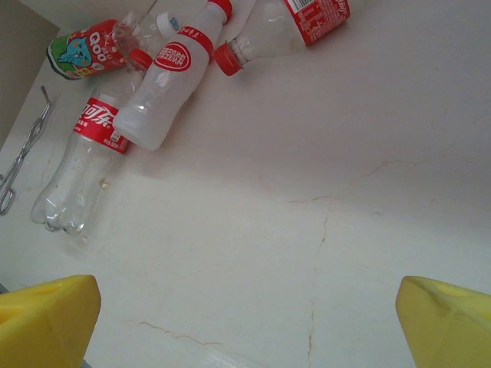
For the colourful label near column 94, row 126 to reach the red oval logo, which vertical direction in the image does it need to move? up
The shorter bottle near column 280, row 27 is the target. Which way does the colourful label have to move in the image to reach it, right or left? right
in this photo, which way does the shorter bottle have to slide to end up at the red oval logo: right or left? left
